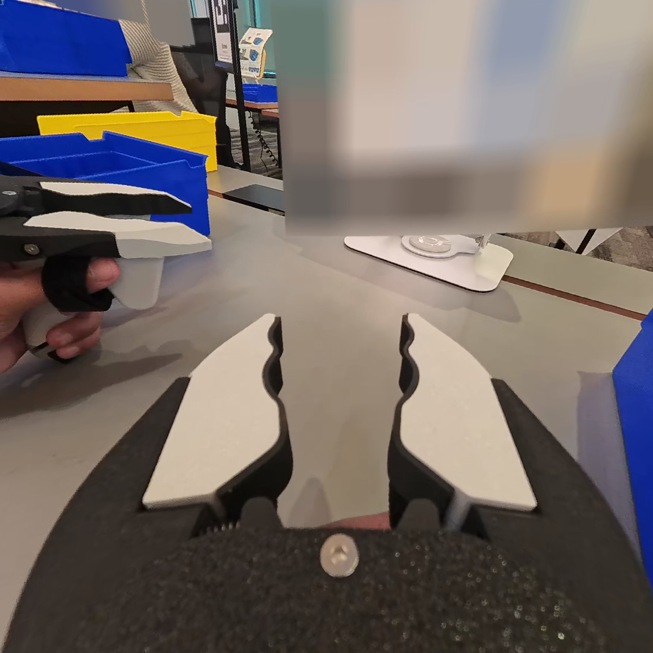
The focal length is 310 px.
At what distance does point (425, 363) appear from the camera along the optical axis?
0.311 ft

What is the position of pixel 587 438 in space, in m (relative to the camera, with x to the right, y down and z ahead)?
(0.196, 0.086, 0.219)

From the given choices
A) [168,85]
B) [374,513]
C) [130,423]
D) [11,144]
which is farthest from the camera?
[168,85]

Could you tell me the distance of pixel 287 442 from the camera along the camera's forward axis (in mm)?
74

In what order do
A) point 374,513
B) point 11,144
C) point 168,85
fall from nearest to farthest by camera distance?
point 374,513, point 11,144, point 168,85

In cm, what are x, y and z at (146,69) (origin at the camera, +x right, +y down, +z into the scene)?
(-58.9, -83.9, 111.1)

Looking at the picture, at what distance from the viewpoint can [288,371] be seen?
0.27 meters

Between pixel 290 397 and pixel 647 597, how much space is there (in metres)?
0.21

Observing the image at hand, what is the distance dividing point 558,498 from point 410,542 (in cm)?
3.3

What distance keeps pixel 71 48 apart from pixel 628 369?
1114 mm

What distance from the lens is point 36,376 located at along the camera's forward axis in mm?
250

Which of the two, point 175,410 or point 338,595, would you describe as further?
point 175,410

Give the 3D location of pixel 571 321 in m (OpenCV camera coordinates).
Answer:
(0.279, -0.003, 0.339)

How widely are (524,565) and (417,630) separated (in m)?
0.02

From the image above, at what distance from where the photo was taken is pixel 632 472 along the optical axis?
0.631 ft

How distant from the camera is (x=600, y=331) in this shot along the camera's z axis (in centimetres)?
32.7

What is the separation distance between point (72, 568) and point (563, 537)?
0.275ft

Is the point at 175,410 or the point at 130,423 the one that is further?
the point at 130,423

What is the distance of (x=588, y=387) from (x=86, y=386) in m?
0.41

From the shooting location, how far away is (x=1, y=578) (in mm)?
151

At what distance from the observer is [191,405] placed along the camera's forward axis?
0.271ft

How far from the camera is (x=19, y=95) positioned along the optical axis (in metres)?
0.58

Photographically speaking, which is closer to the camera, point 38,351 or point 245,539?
point 245,539
